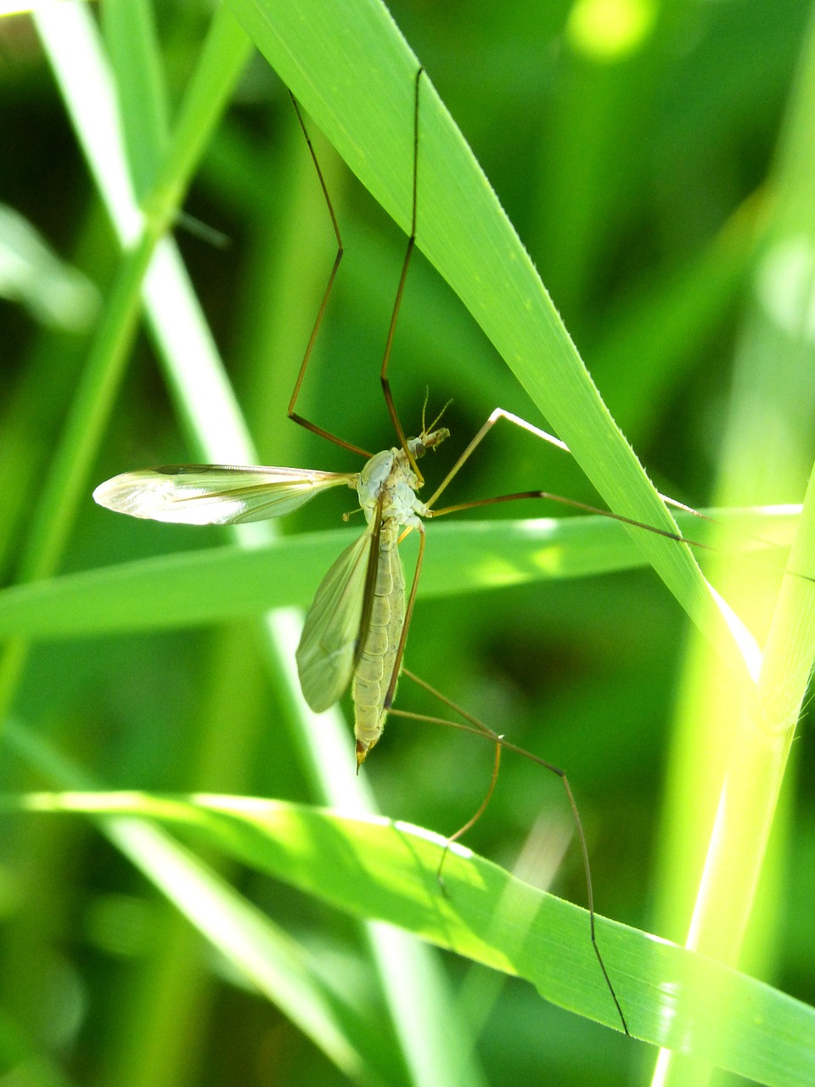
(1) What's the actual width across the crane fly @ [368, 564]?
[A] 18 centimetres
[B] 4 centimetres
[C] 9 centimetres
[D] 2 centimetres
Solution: [B]
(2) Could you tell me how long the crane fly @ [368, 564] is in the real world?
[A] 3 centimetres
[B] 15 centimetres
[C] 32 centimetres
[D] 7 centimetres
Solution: [D]
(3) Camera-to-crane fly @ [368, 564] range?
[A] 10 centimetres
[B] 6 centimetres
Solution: [A]
